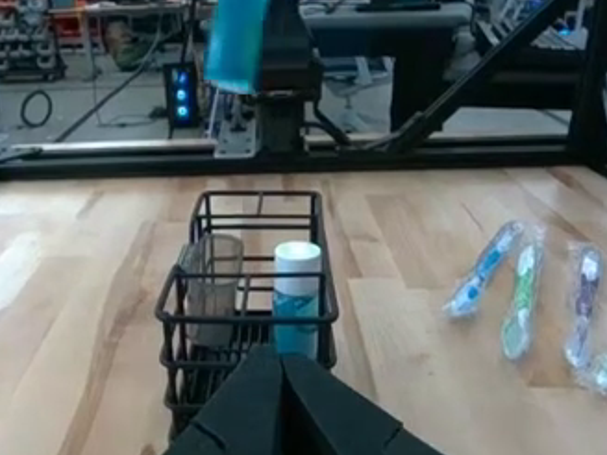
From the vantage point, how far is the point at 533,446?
38.0 cm

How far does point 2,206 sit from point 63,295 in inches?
10.35

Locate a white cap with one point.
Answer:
[297, 263]

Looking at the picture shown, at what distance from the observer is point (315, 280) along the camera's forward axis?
341 mm

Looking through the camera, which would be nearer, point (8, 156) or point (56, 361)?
point (56, 361)

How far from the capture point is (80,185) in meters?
0.767

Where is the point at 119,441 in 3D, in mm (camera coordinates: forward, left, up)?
(364, 118, -137)

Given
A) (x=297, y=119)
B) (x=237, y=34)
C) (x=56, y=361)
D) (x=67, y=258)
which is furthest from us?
(x=297, y=119)

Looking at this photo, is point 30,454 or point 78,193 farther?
point 78,193

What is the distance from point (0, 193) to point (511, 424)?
0.656 metres

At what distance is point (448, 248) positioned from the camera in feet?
2.006

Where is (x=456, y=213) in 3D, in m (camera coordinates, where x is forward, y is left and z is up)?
(0.690, -0.164, 0.014)

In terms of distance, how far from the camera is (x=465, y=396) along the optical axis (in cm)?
41.6

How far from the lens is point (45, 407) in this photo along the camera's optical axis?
0.387 meters

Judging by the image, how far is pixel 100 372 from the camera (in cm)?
41.9

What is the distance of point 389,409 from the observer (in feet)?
1.317

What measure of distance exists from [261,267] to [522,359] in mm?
232

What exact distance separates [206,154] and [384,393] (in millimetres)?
483
